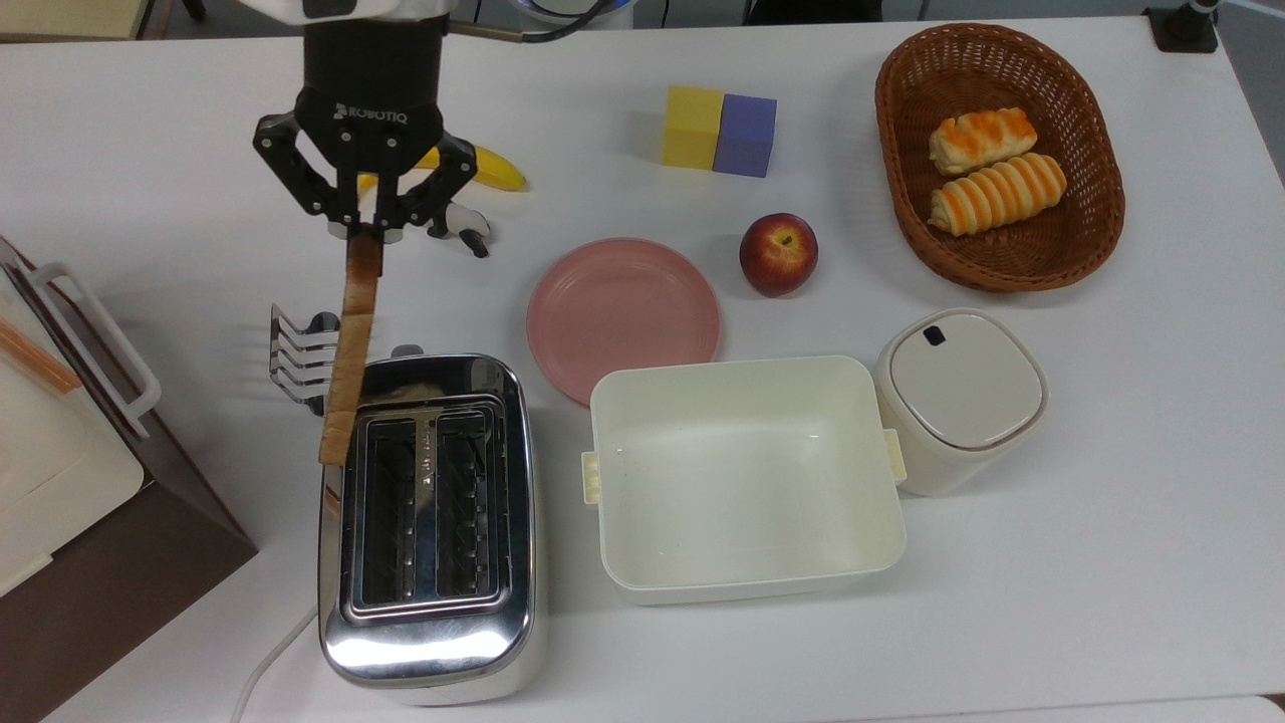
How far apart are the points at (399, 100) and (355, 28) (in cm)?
4.3
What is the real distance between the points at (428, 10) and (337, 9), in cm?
5.1
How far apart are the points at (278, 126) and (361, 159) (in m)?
0.049
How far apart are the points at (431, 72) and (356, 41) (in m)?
0.046
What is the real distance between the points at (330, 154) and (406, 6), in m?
0.115
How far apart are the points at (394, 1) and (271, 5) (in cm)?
6.2
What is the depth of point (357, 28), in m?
0.468
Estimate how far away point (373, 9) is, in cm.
44.5
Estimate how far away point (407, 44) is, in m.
0.475
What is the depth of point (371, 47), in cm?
46.9
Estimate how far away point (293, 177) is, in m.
0.535
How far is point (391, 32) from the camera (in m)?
0.475
